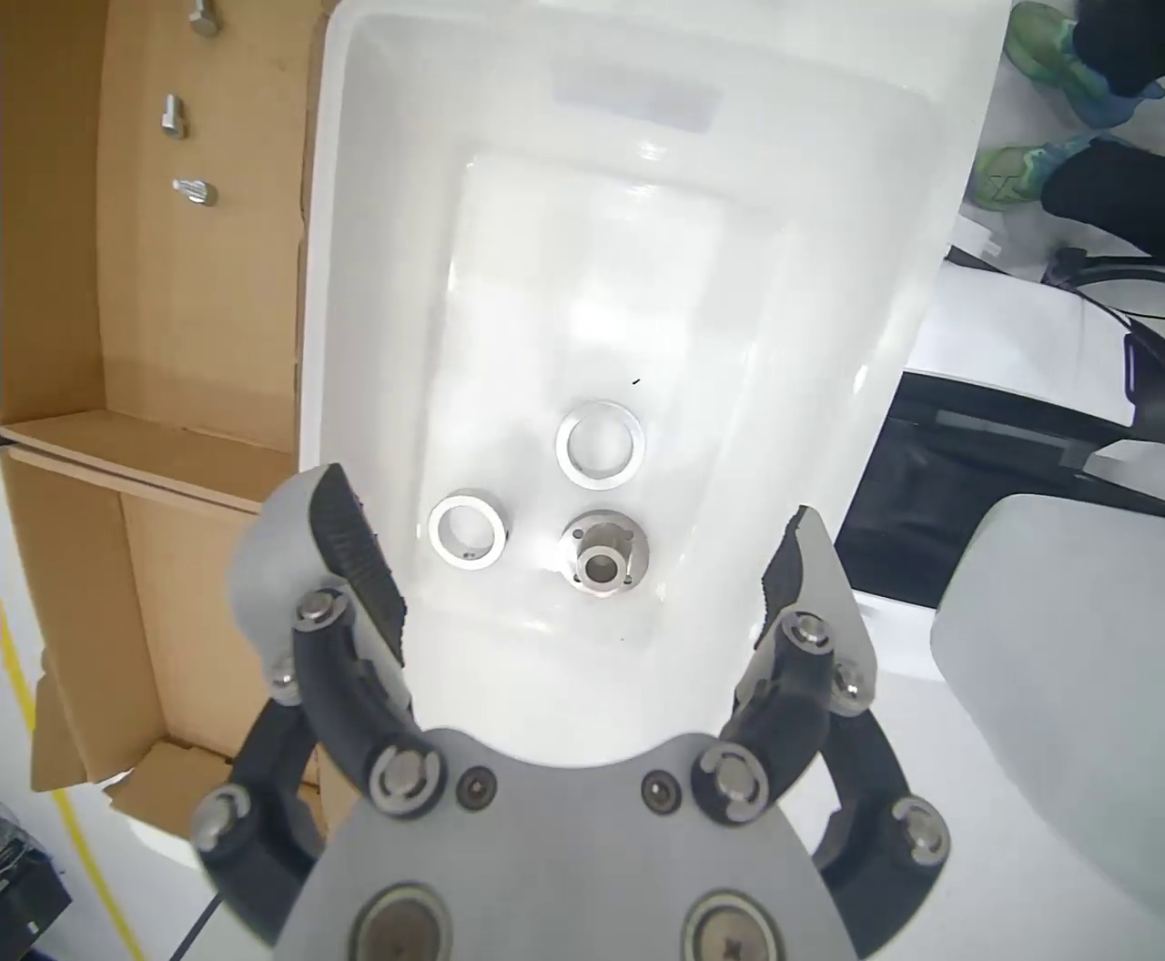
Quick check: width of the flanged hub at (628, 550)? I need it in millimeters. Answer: approx. 55 millimeters
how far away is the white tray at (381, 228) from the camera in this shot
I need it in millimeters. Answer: approx. 233 millimeters
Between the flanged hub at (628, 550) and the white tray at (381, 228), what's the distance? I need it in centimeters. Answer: approx. 22.6 centimeters
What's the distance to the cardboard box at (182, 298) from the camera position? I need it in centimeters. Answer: approx. 26.0 centimeters
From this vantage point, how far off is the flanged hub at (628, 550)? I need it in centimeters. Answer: approx. 25.4 centimeters
